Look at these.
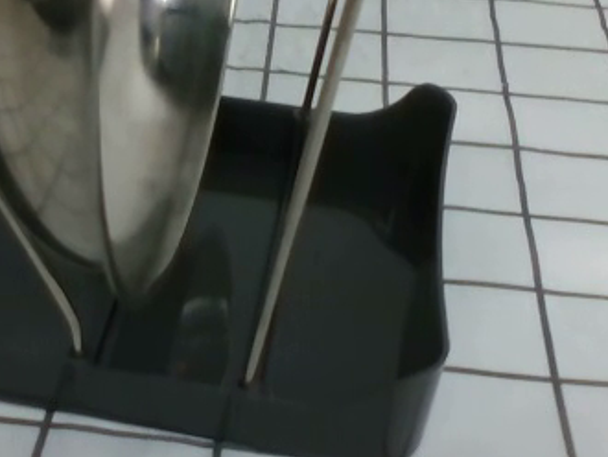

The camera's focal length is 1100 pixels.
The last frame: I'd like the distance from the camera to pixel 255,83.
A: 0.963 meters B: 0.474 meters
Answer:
B
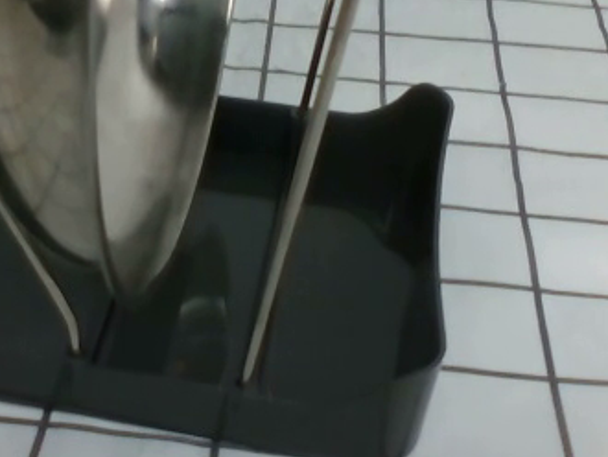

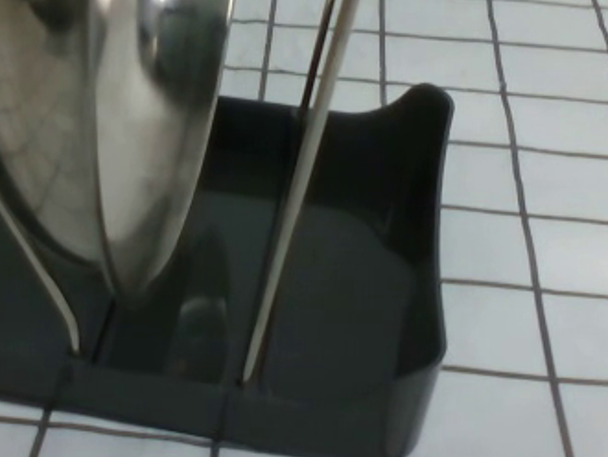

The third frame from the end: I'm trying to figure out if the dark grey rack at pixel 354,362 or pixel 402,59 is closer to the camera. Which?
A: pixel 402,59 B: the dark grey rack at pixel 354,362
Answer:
B
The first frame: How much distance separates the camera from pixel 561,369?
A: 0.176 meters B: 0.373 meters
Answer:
B
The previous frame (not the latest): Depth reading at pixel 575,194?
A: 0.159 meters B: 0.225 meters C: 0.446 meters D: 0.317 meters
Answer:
C
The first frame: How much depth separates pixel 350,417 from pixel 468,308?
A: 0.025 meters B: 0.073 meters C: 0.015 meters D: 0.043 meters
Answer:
B
